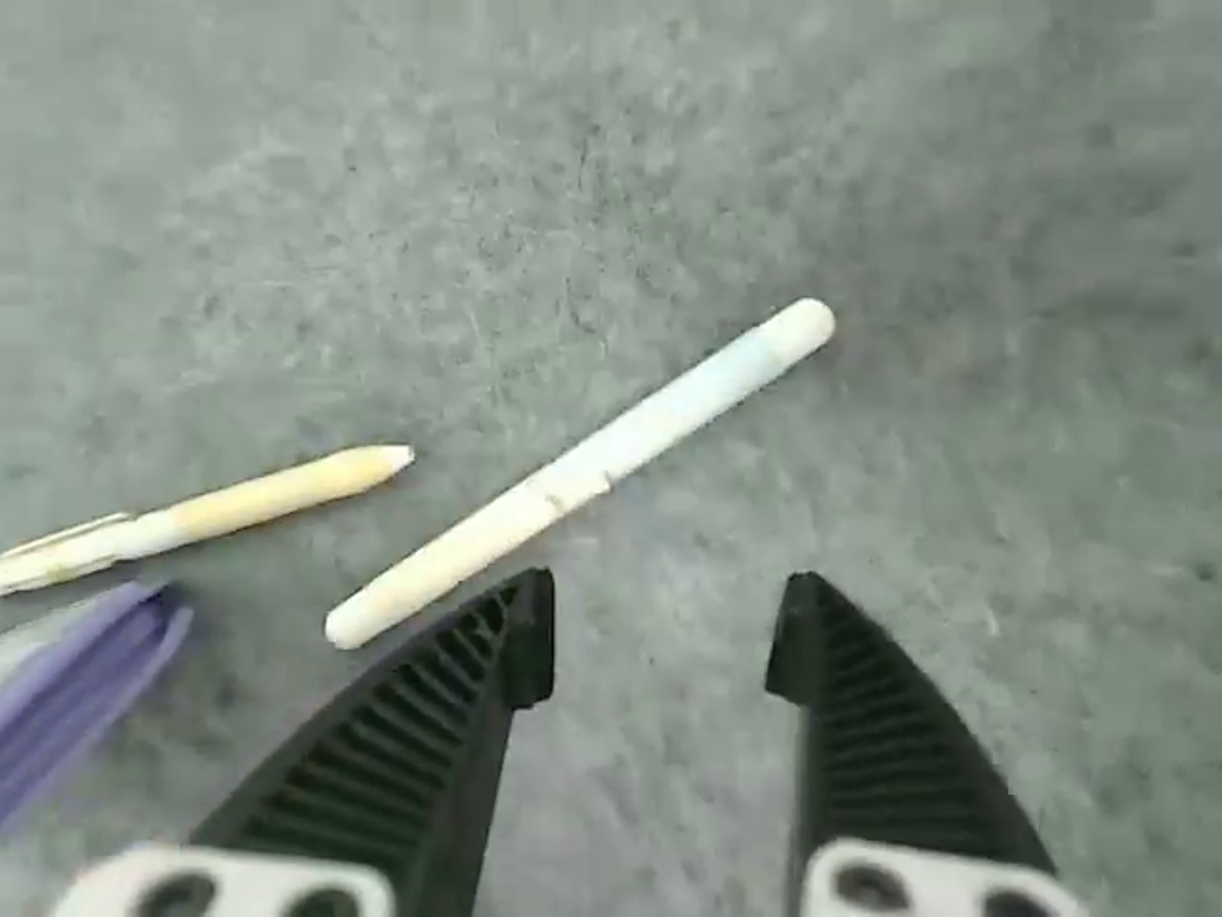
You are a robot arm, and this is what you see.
1. Need the white pen near 583,472's length. I need it in cm. Reply in plain English.
around 14.6 cm
2. how wide would u say the white pen near 583,472 is
I need it in cm. Reply in plain English.
Roughly 1.3 cm.
3. The yellow pen near 212,512 from the white pen near 583,472, distance? I need it in cm. Reply in plain English.
Roughly 10.3 cm.
